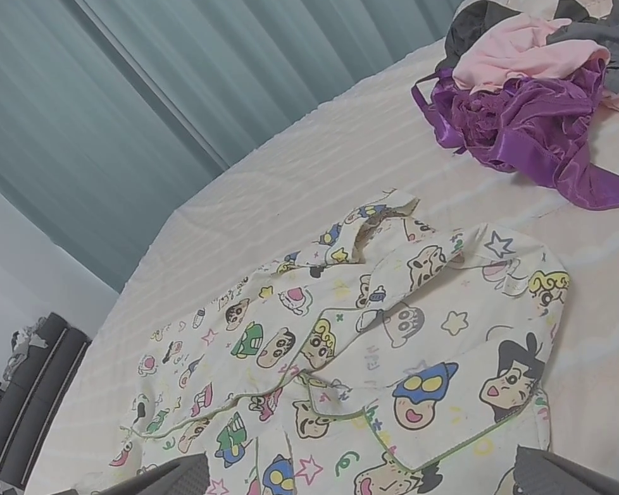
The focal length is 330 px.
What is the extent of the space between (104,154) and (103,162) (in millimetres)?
56

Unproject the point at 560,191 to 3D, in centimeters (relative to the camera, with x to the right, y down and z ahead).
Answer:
(23.5, -6.1, 25.9)

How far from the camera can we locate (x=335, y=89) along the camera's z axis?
4.957 ft

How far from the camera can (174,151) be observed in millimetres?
1779

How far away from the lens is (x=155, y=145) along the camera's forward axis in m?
1.764

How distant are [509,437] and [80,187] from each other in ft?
8.132

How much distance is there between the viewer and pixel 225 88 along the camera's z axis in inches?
61.22

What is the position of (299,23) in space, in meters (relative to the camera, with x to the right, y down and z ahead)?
(-0.069, -1.007, 1.347)

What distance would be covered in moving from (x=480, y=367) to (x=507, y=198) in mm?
203

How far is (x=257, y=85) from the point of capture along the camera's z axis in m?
1.536

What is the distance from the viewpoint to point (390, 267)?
310 millimetres

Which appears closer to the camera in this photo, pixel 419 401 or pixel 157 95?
pixel 419 401

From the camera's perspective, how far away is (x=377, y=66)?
56.01 inches

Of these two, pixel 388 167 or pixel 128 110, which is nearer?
pixel 388 167

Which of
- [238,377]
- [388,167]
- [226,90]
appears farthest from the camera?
[226,90]

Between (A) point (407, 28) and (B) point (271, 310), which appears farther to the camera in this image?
(A) point (407, 28)

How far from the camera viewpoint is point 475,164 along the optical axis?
379mm

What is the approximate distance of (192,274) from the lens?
0.753 meters

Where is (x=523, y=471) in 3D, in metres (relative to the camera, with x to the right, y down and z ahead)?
(0.067, 0.070, 0.075)

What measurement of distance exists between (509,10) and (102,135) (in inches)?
79.39

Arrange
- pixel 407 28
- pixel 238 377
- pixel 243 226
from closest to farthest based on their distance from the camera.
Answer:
pixel 238 377, pixel 243 226, pixel 407 28

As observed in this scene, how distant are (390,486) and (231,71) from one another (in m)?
1.725

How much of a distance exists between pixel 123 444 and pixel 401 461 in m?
0.459
